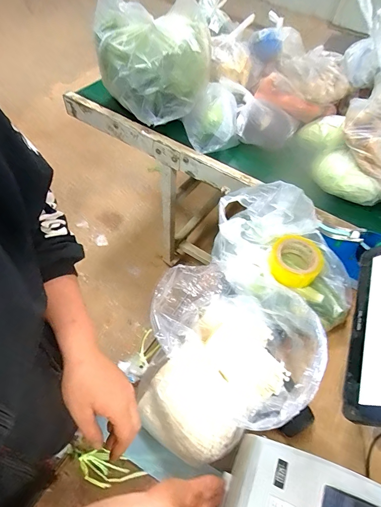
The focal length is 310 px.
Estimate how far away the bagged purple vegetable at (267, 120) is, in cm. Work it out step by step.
Edges: (238, 108), (296, 130)
Physical span ≈ 20.2 cm
Apparent span = √((296 - 238)² + (130 - 108)²) = 62 px
Depth = focal length × physical span / apparent span = 310 × 20.2 / 62 = 101.0 cm
